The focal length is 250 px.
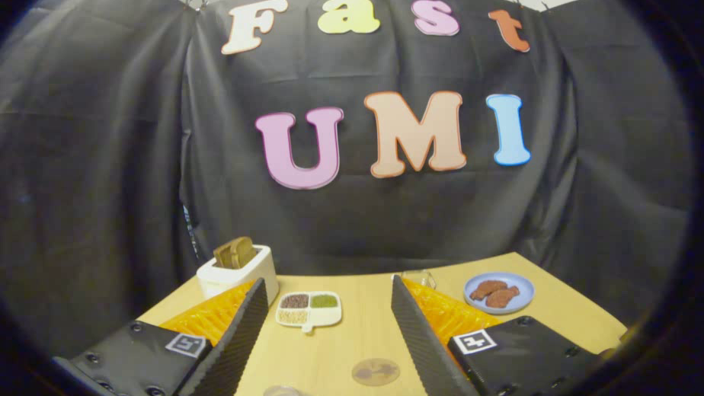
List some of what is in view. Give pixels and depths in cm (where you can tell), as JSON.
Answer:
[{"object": "pale wooden counter", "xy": [360, 343], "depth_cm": 40.2}, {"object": "clear glass cup", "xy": [418, 278]}]

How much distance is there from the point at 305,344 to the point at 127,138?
79.3 centimetres

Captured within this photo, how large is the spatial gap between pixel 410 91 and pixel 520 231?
766 mm

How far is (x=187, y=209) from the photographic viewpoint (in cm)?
72.9

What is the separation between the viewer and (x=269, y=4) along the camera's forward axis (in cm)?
67.1

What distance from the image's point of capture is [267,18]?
0.683 m

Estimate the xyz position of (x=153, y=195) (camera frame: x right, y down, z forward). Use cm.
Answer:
(-62.7, 0.1, 61.2)

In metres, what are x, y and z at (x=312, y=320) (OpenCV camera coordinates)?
(-0.079, 0.296, 0.459)

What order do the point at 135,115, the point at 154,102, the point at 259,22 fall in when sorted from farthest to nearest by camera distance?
the point at 259,22
the point at 154,102
the point at 135,115

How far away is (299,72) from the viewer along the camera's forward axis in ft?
2.384

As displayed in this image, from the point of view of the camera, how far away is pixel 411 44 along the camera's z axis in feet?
2.373

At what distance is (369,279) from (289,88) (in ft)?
2.349

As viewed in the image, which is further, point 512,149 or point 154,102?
point 512,149

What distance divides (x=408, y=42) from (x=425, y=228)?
2.533ft

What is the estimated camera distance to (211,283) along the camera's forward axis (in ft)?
1.308

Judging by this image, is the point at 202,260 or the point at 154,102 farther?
the point at 202,260

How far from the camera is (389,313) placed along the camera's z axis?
1.624ft

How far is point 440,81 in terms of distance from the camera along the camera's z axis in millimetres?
750
